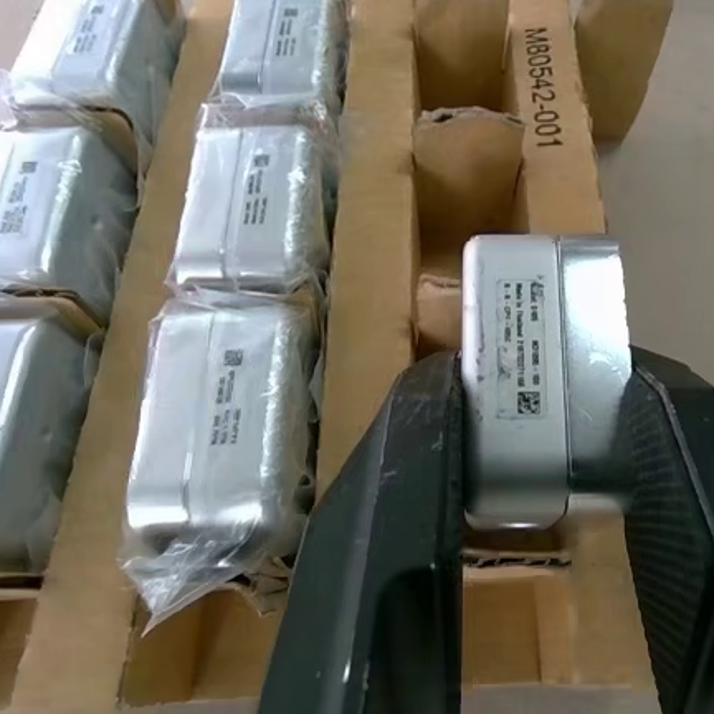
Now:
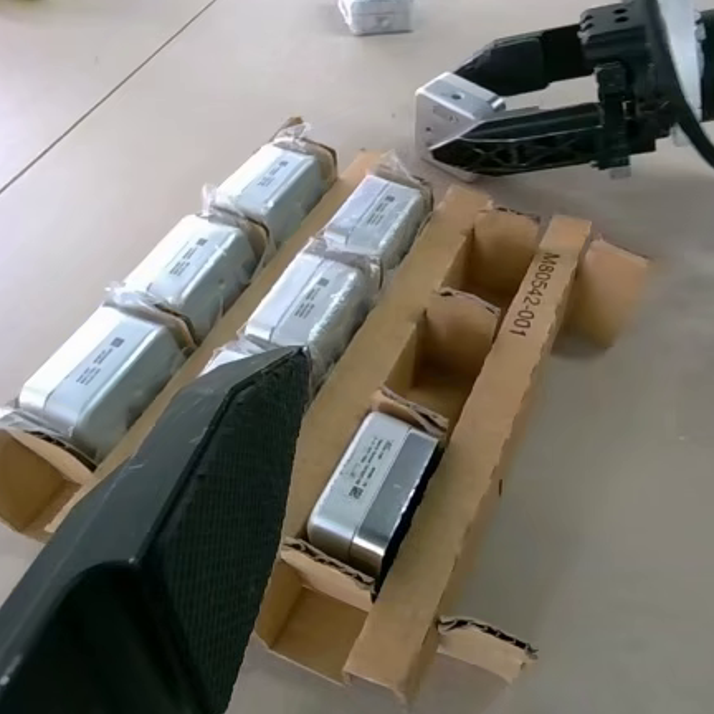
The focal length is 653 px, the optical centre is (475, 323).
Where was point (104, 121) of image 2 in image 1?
out of view
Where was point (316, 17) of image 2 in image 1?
out of view
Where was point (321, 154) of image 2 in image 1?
out of view
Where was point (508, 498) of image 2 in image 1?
hidden
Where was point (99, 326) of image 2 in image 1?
out of view
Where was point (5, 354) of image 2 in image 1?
out of view
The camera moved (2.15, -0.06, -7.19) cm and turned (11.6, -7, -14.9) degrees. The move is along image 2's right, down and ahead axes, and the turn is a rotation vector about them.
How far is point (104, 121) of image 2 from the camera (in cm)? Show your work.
In image 1: out of view, so can't triangulate
Estimated depth: about 30.8 cm
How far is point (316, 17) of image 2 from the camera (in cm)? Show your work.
In image 1: out of view, so can't triangulate
Estimated depth: about 39.0 cm
